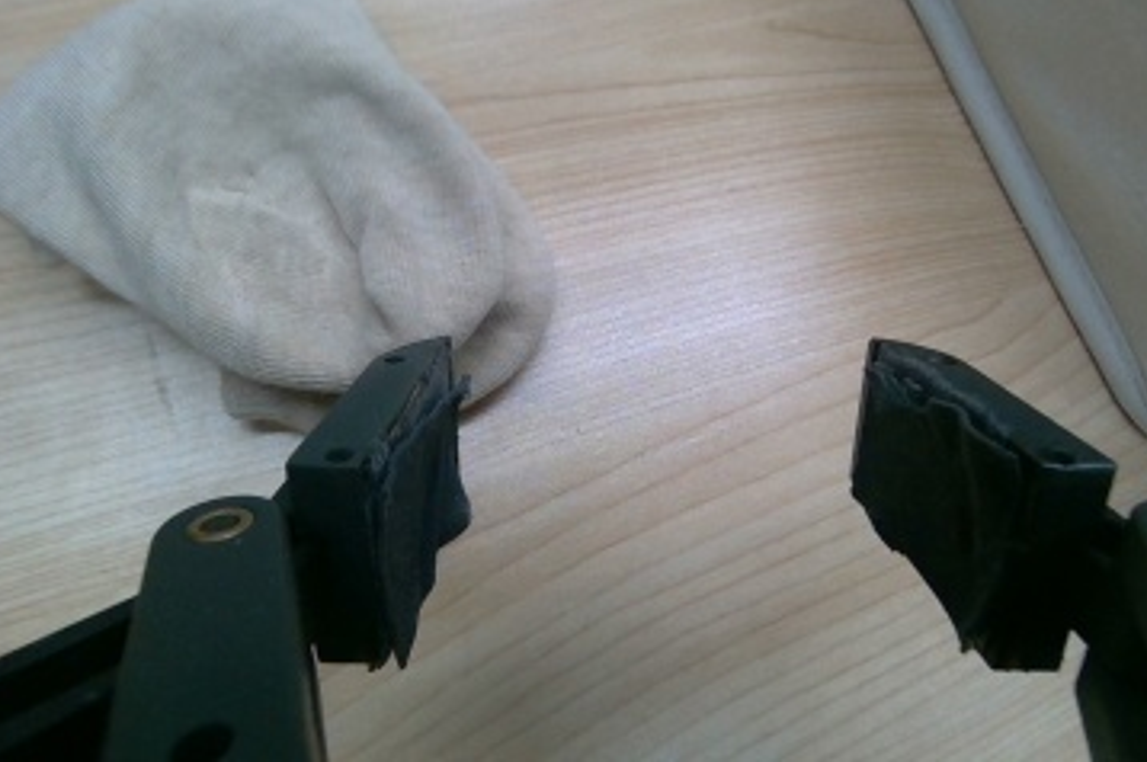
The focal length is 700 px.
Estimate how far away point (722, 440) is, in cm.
16.3
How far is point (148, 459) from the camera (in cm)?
13.8
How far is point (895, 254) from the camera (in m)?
0.19
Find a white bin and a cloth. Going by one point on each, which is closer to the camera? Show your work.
White bin: at (1126, 200), depth ≈ 17.1 cm
Cloth: at (264, 219), depth ≈ 13.2 cm
Compare the depths: 13.2 < 17.1
Closer to the camera: cloth
